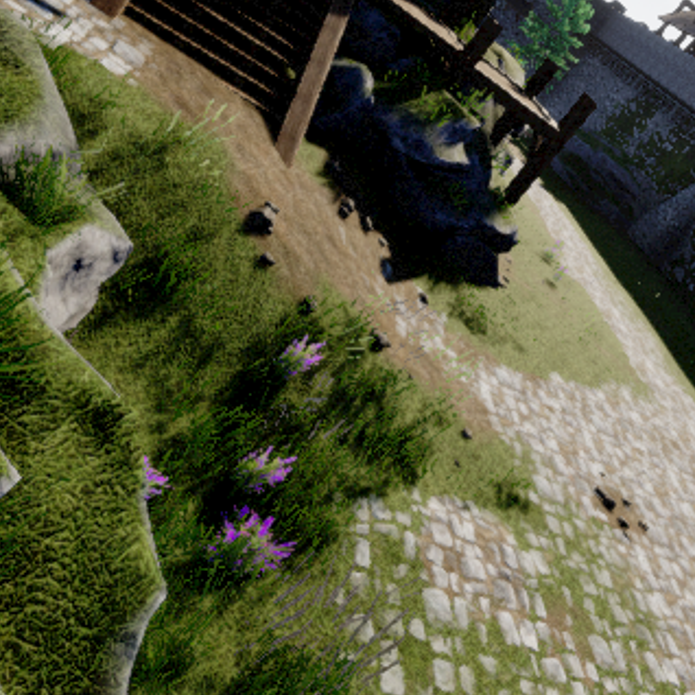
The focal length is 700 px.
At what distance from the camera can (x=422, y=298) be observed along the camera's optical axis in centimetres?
1365

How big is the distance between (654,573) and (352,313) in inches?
266

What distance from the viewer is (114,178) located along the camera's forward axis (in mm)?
8383

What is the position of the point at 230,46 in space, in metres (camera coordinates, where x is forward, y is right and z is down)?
(11.18, -1.81, -4.81)

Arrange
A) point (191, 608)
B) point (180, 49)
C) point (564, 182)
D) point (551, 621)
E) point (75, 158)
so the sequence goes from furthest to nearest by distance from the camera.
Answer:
point (564, 182) > point (180, 49) > point (551, 621) > point (75, 158) > point (191, 608)

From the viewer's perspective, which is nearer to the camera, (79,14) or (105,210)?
(105,210)

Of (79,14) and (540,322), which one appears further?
(540,322)

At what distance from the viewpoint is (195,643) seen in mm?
6655

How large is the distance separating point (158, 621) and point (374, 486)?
134 inches

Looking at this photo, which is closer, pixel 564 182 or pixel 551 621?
pixel 551 621

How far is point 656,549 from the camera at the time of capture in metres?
12.3

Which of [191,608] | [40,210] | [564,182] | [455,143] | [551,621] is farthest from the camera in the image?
[564,182]

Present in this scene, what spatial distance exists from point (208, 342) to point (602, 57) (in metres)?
51.3

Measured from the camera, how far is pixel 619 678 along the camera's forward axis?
364 inches

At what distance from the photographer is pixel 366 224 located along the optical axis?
12.4 meters

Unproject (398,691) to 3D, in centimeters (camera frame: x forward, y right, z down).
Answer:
(736, 58, 331)

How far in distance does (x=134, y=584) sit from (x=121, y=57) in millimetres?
7147

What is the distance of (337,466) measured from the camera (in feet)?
29.6

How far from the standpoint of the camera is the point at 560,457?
41.6 ft

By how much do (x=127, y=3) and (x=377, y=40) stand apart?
5.24m

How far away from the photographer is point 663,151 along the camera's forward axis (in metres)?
39.5

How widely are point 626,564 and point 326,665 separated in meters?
6.39

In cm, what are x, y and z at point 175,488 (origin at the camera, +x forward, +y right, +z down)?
(760, -159, 133)
